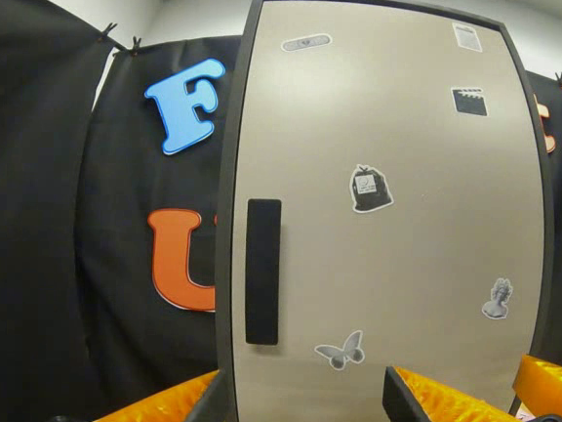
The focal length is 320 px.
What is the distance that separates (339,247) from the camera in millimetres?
279

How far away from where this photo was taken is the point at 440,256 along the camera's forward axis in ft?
0.886

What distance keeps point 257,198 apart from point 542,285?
329mm

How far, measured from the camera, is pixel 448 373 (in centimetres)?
24.9

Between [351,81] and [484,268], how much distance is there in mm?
264

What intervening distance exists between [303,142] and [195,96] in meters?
0.722

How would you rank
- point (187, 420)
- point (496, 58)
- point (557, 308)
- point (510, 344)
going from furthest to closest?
1. point (557, 308)
2. point (496, 58)
3. point (510, 344)
4. point (187, 420)

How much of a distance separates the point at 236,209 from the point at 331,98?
0.161 metres

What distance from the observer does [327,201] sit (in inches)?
11.28

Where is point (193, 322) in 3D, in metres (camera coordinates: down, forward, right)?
(0.302, 0.695, -0.219)

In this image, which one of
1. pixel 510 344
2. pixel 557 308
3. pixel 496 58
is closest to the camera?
pixel 510 344

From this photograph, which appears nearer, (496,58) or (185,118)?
(496,58)

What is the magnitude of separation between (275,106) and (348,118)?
0.075 meters

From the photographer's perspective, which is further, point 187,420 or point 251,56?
point 251,56

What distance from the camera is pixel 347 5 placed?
32.7 centimetres

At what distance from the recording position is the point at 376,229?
0.916 ft

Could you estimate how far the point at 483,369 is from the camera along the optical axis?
244mm

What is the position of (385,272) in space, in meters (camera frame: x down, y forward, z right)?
(0.064, 0.272, 0.097)

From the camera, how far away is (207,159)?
2.671ft

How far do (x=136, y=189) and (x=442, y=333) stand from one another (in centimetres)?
81.1

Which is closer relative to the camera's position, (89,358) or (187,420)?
(187,420)

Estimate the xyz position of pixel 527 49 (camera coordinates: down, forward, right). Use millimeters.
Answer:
(-862, 871, 1034)

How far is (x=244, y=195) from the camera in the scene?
29.3 centimetres
